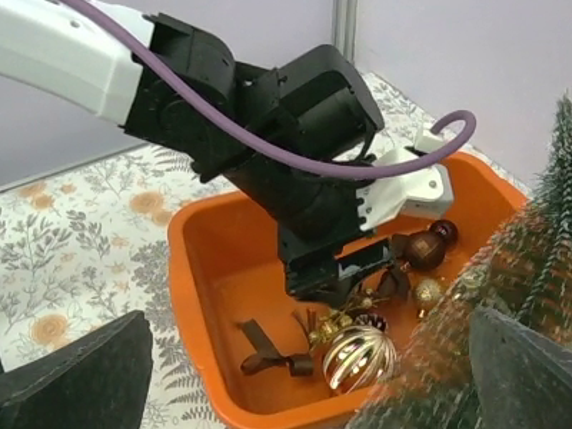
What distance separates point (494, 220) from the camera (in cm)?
63.4

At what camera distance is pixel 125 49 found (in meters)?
0.343

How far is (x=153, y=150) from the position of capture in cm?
86.0

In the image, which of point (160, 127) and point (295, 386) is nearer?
point (160, 127)

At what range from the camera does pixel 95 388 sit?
11.1 cm

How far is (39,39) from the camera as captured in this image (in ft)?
1.096

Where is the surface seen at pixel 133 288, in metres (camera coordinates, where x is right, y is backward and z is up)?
(-0.179, -0.667, -0.088)

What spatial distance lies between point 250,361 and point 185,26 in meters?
0.336

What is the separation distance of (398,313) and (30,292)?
0.428m

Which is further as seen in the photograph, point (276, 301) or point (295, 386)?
point (276, 301)

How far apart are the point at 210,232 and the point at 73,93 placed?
0.290 m

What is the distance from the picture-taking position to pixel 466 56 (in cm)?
81.0

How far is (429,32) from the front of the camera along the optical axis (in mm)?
857

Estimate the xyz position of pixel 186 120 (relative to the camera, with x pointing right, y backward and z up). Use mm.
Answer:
(-62, -360, 58)

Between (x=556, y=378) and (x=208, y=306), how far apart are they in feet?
1.638

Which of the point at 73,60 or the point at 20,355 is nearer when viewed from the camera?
the point at 73,60

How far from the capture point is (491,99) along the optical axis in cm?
80.0

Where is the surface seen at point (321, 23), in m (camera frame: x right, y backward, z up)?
(0.063, -1.009, 0.336)

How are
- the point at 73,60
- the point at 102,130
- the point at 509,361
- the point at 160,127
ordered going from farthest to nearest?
the point at 102,130 > the point at 160,127 > the point at 73,60 > the point at 509,361

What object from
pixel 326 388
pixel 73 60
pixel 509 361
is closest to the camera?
pixel 509 361

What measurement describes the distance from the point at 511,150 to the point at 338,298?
1.417 ft

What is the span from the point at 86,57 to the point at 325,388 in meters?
0.374

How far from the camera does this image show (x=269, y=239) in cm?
65.7
